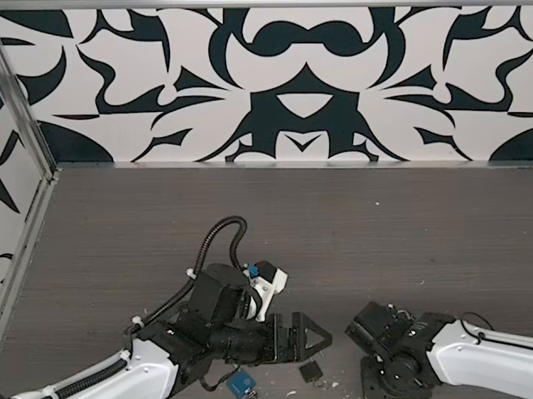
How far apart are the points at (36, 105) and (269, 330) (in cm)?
77.5
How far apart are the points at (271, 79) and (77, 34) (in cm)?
38.5
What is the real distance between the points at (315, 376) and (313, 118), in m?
0.561
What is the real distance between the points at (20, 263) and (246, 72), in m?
0.618
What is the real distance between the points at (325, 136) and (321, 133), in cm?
1.2
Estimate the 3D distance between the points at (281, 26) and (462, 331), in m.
0.671
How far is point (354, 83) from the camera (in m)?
1.124
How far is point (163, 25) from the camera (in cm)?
101.9
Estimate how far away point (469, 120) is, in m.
1.206
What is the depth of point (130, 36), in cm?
102.8
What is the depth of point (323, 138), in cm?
123.3
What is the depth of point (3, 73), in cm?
106.2
